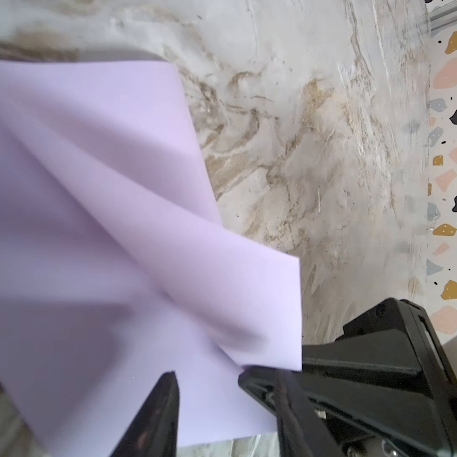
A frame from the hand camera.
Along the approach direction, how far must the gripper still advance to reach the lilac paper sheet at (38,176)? 2 cm
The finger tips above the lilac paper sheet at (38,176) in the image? no
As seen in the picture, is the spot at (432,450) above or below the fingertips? below
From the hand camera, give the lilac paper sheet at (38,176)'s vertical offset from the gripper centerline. up 6 cm
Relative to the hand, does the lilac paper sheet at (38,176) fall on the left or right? left
